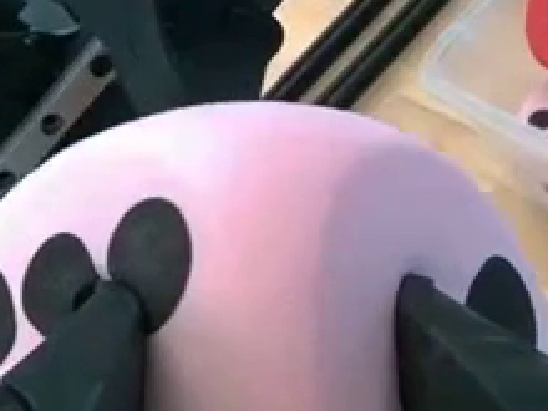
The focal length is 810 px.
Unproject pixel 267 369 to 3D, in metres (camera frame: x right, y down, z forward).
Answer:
(-0.001, 0.018, 0.092)

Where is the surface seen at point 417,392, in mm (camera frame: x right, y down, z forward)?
(16, 21, 93)

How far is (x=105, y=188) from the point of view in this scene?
0.373ft

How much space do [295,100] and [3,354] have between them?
0.644 m

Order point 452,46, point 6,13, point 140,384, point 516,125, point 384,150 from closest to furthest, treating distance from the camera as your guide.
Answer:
point 140,384 → point 384,150 → point 6,13 → point 516,125 → point 452,46

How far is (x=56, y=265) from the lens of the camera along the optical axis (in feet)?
0.386

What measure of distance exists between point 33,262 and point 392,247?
0.176 ft

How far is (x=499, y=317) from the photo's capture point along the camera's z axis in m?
0.121

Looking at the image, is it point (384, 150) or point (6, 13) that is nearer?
point (384, 150)

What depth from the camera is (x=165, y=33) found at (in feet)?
0.671

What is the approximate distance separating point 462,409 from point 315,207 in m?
0.030

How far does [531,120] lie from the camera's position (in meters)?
0.540

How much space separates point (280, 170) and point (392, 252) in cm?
1.8

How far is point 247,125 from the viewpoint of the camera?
109mm

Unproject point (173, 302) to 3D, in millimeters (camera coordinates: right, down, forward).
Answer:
(-12, 12, 98)

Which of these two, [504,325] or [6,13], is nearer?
[504,325]

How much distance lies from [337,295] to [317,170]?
0.016 meters

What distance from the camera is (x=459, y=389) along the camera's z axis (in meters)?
0.082

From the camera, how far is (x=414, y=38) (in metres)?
0.737

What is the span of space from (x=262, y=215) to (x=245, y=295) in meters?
0.010

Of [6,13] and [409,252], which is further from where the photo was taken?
[6,13]

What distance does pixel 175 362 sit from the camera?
0.314ft

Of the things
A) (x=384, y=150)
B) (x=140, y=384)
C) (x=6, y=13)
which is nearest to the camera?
(x=140, y=384)
